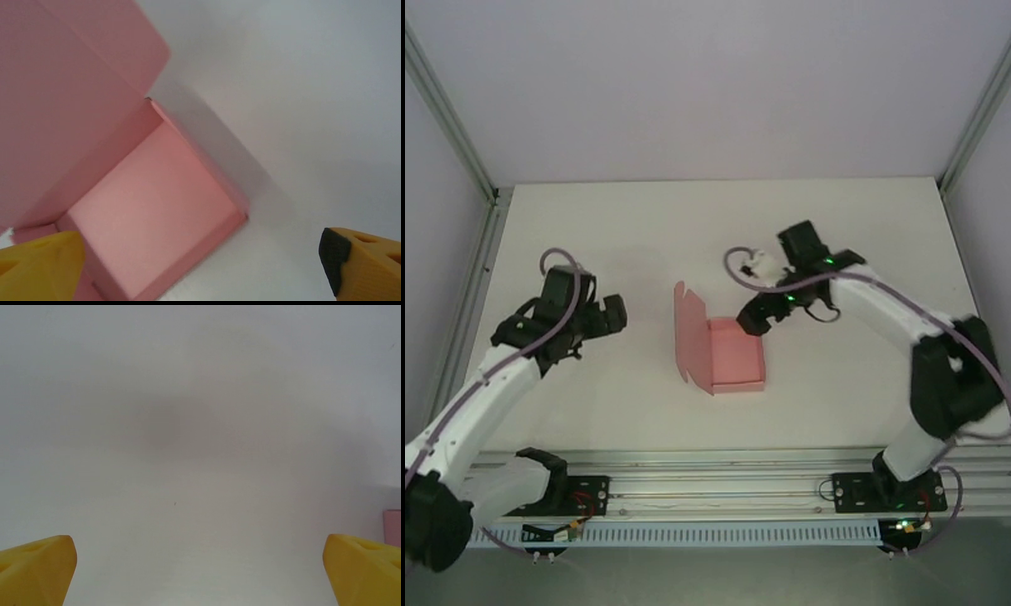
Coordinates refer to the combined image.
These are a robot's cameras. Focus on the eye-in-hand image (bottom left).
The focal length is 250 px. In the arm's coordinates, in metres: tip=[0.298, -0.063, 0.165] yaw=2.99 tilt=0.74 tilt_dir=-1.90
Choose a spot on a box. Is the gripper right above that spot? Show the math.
Box: at (393, 526)
Where the gripper would land: (177, 532)
Error right in the picture ≈ 0.224 m
Error up in the picture ≈ 0.006 m
Picture right, in the arm's axes = (cos(yaw), sin(yaw)) = (cos(2.99), sin(2.99)) = (-0.989, 0.151)
Picture up, in the arm's axes = (-sin(yaw), cos(yaw)) = (-0.151, -0.989)
Move = error right · picture right + error up · picture up = 0.224 · (-0.989, 0.151) + 0.006 · (-0.151, -0.989) = (-0.222, 0.028) m
New position = tip + move = (0.298, -0.063) + (-0.222, 0.028) = (0.076, -0.035) m
Length of the move = √((-0.222)² + 0.028²) = 0.224 m
Lined up (within 0.02 m)? 0.224 ≥ 0.02, so no
